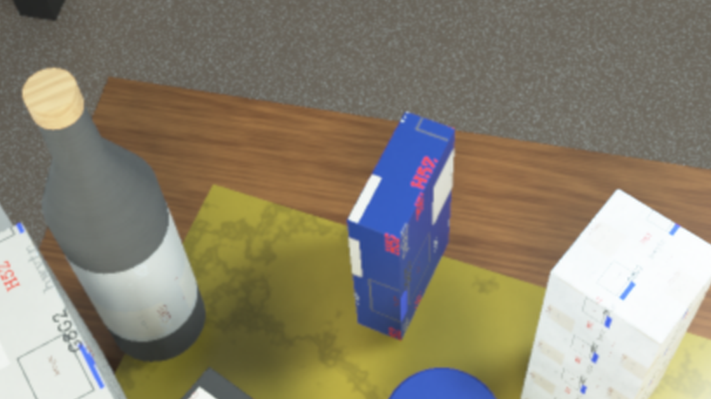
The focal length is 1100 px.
Question: How far is the box at (616, 319) from me, looking through this camera?
Answer: That's 0.636 m.

Question: distance camera the spot at pixel (375, 307)
Answer: Its depth is about 0.824 m.

Question: Could you estimate how far the spot at pixel (185, 14) is from the camera?
Answer: Approximately 2.184 m.

Question: If I'm looking through this camera, how far away is the spot at pixel (572, 356)?
Answer: Around 0.711 m.

Question: How far apart are the box at (616, 319) and the spot at pixel (572, 356) in real space, point to point?
Answer: Straight line: 0.082 m.

